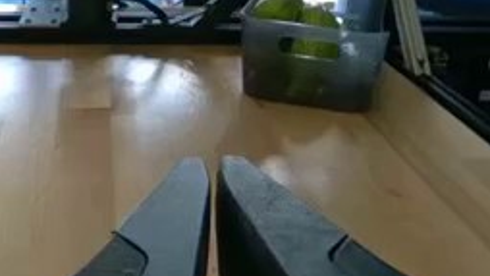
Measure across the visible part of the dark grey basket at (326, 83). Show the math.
Actual size ≈ 13.2 cm
Edge pixels: (243, 37), (385, 52)
Size in pixels = √((385 − 243)² + (52 − 37)²) = 143 px
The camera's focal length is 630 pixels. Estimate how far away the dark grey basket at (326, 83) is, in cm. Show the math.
Distance from the camera = focal length × actual size ÷ size in pixels = 630 × 13.2 ÷ 143 = 58.2 cm
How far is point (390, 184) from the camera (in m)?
0.480
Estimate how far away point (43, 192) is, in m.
0.452
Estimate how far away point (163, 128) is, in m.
0.558
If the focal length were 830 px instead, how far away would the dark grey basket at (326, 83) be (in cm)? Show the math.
Distance from the camera = focal length × actual size ÷ size in pixels = 830 × 13.2 ÷ 143 = 76.6 cm
